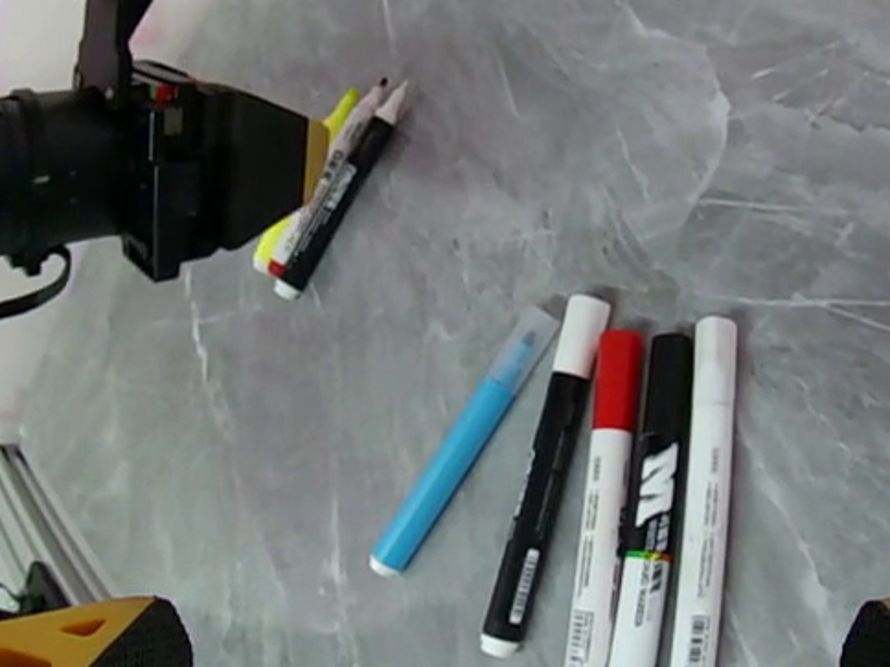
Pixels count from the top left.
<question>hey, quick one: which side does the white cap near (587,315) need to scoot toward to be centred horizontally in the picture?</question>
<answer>left</answer>
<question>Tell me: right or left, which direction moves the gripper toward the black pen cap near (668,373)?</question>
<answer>right</answer>
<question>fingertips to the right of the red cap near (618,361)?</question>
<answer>no</answer>
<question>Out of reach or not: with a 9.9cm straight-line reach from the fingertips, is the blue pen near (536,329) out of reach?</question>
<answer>yes</answer>
